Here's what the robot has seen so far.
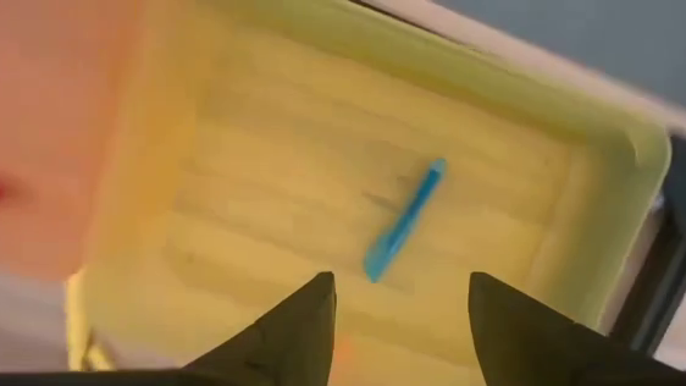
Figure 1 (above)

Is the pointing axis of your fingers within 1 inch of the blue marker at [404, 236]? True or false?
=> False.
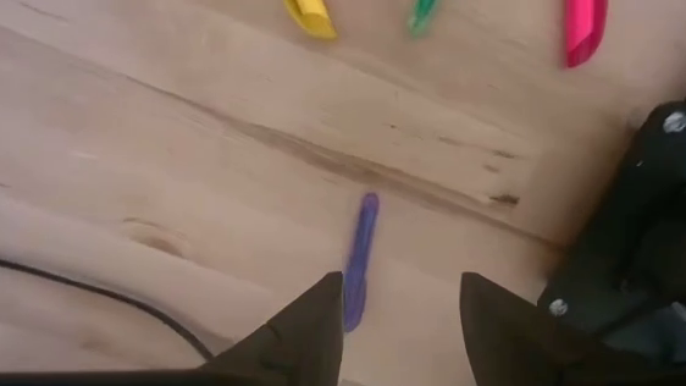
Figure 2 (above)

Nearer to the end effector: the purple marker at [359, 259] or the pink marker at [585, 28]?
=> The purple marker.
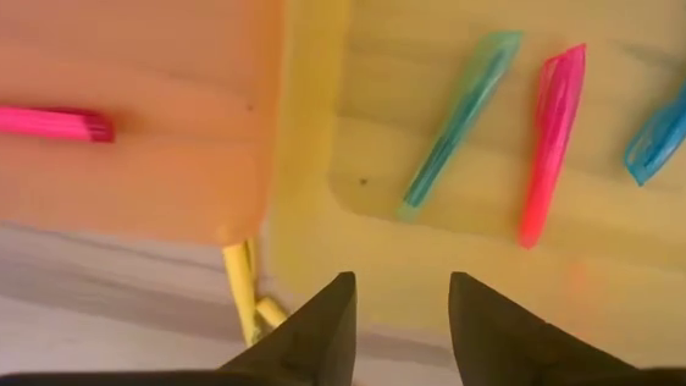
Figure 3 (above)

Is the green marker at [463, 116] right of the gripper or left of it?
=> Right.
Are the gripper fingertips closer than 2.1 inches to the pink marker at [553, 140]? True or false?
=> False.
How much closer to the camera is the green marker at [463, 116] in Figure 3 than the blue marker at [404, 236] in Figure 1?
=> 3.3 inches.
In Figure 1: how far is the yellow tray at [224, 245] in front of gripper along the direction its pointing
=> ~5.5 inches.
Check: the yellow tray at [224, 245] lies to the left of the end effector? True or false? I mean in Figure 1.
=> True.
